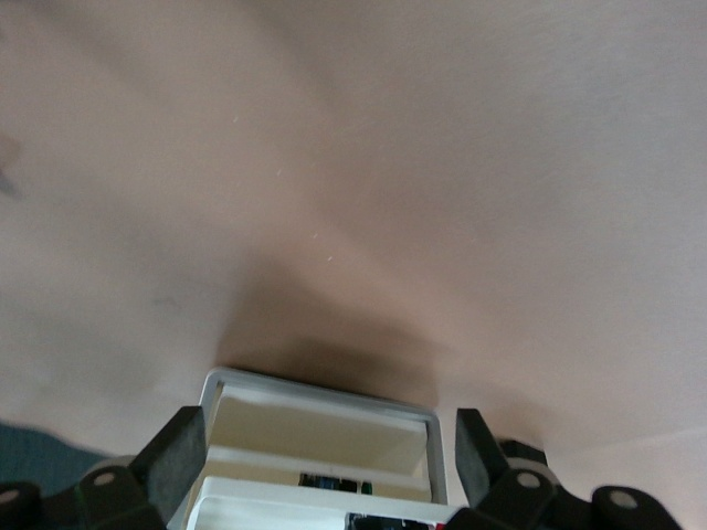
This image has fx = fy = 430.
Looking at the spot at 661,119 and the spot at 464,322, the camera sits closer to the spot at 661,119.
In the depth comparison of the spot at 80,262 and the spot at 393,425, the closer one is the spot at 80,262.
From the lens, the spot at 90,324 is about 43.5 cm away.
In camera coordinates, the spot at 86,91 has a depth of 24.6 cm.
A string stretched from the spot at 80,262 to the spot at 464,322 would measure 34.1 cm.
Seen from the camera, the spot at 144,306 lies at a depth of 40.6 cm.
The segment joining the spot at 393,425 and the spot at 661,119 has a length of 41.4 cm.
